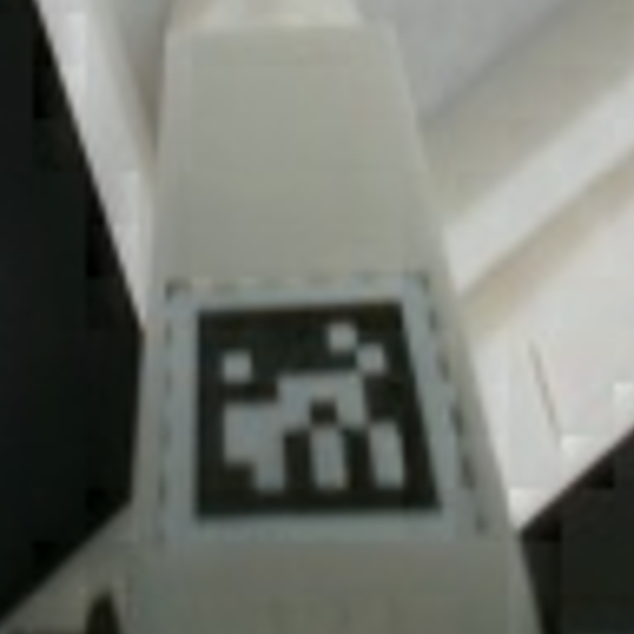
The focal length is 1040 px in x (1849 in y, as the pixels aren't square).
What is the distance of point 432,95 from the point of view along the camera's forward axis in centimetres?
18.5

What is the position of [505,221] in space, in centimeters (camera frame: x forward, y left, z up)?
(16.5, -2.9, 0.9)

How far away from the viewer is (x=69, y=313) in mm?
184

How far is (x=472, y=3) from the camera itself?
18.2 centimetres

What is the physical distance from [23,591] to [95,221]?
43mm

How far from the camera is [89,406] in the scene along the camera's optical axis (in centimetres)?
18.9

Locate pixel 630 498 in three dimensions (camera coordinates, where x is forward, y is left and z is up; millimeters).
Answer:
(214, -62, -20)

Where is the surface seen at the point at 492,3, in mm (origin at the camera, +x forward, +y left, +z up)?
(182, -31, 31)

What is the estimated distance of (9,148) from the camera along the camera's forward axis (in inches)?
6.91

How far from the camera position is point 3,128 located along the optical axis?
0.175 meters

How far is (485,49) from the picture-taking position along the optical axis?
0.604ft

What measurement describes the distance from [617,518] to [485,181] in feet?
0.210

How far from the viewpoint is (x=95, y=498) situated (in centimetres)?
19.3

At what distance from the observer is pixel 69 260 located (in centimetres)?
18.2

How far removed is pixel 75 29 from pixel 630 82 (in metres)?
0.085
